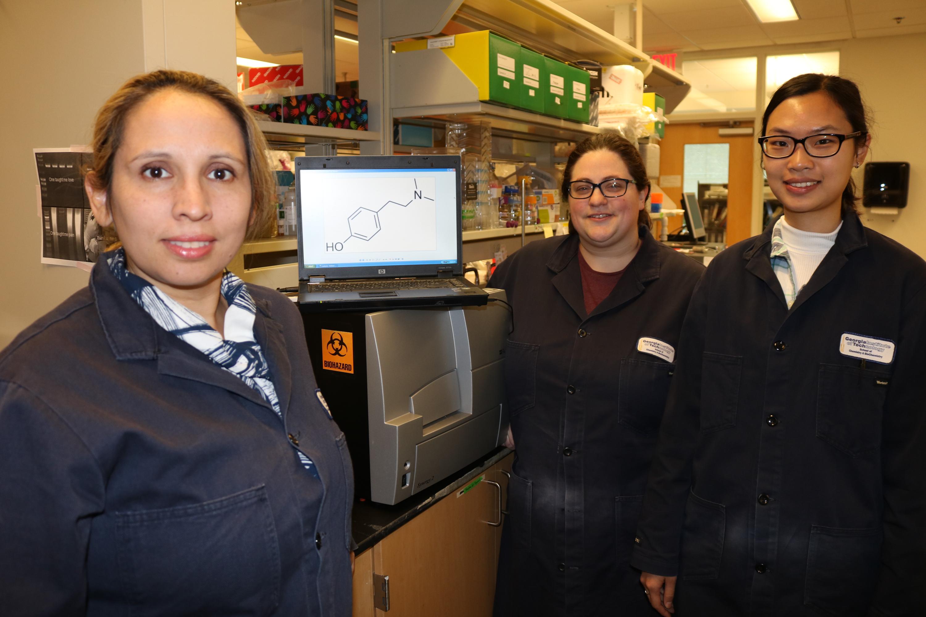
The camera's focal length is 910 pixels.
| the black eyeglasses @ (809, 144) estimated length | 17 centimetres |
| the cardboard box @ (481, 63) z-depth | 200 centimetres |
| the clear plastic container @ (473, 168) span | 29 centimetres |
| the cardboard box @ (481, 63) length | 29 centimetres |
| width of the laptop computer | 37 centimetres |
